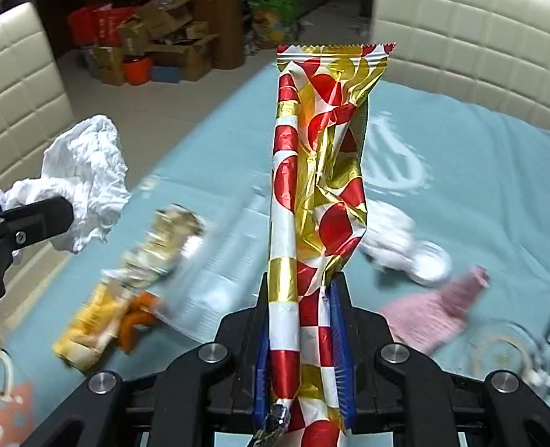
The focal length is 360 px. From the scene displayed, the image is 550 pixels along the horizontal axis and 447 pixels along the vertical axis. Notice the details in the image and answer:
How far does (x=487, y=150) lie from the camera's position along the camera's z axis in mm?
401

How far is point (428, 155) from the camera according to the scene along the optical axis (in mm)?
397

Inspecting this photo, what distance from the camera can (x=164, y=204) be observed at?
1.183 ft

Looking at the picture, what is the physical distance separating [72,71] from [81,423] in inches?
128.51

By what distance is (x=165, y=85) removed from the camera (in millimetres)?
2154

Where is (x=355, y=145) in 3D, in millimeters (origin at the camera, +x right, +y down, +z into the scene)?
(29, -28, 125)

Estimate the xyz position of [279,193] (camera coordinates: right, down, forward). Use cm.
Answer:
(0.1, -0.9, 10.9)

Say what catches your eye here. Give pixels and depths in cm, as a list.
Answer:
- yellow snack packet (99, 323): 25.5 cm

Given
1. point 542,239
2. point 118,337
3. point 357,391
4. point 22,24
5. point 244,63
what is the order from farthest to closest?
point 244,63, point 22,24, point 542,239, point 118,337, point 357,391

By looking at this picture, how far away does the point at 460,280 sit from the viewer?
236mm

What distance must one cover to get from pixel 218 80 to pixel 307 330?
2.28 meters

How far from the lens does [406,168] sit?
382mm

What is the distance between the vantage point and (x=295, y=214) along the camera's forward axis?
11.1 centimetres

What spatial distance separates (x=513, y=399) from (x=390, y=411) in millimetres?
27

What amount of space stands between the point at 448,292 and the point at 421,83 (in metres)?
0.46

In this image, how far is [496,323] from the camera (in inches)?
9.97

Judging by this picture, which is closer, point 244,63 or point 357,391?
point 357,391

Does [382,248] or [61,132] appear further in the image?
[61,132]
